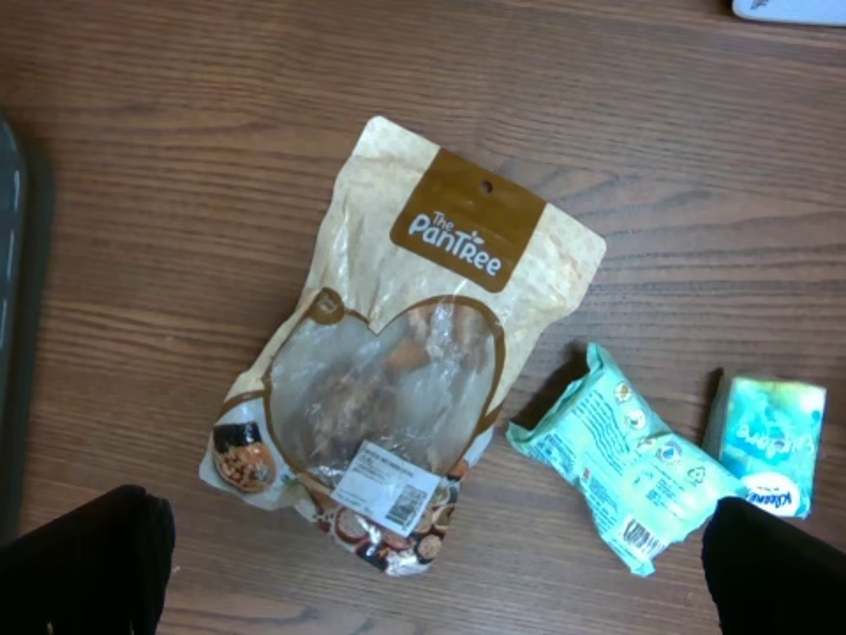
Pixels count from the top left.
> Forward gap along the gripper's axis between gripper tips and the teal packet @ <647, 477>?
6.7 in
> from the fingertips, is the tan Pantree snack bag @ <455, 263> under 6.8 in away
no
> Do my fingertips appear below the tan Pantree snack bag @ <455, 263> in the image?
yes
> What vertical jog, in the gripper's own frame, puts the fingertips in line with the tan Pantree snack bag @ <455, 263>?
down: 1.4 in
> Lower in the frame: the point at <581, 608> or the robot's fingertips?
the point at <581, 608>
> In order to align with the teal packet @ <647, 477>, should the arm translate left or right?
right
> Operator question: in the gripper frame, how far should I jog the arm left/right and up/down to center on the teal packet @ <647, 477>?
right: 4.6 in and down: 5.6 in
